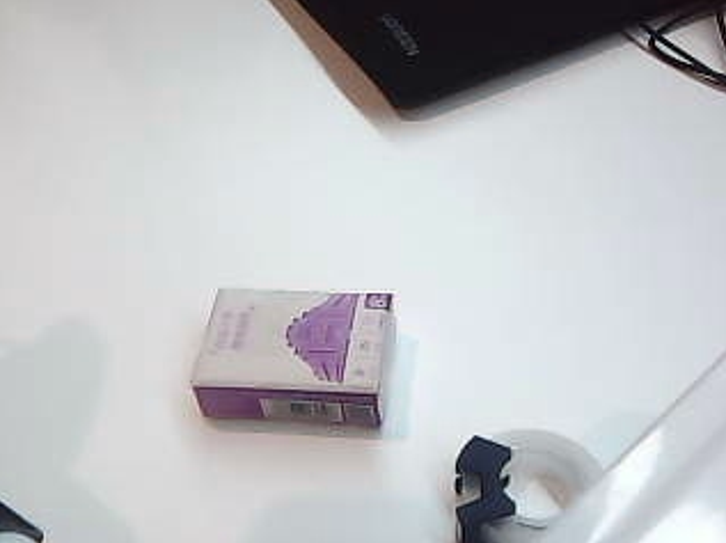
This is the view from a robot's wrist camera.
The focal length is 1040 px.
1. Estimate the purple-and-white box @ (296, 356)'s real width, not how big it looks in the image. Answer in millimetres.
Approx. 74 mm.
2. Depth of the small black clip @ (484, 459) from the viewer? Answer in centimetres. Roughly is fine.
Approx. 37 cm.
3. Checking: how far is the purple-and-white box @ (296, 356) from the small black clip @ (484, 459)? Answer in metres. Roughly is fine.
Approx. 0.08 m.
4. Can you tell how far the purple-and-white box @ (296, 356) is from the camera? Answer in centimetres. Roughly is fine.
Approx. 40 cm.
